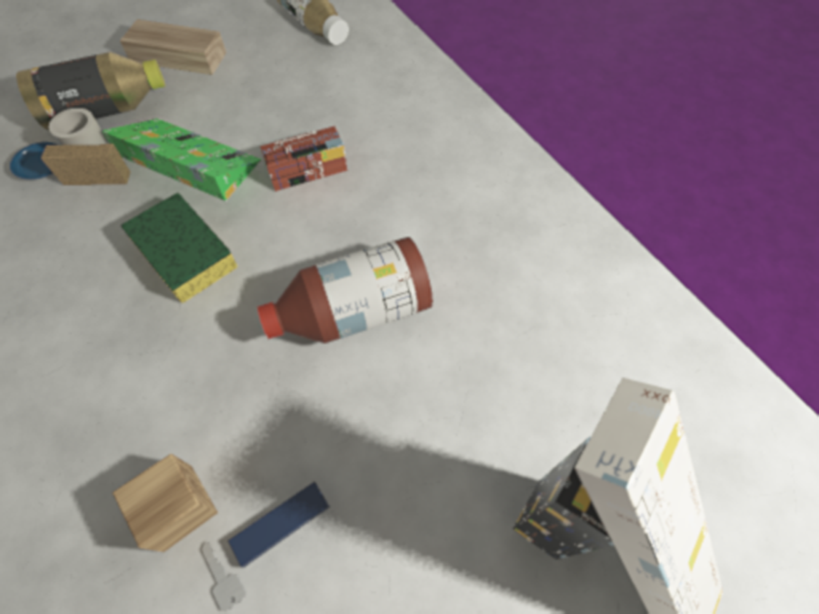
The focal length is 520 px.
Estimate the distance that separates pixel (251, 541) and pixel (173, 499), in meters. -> 0.064
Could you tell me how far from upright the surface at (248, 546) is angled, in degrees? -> 89
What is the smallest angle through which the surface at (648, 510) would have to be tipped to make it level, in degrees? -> 57
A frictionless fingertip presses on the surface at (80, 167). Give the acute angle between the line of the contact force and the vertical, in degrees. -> 90
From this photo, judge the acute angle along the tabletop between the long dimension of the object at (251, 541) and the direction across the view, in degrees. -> 35
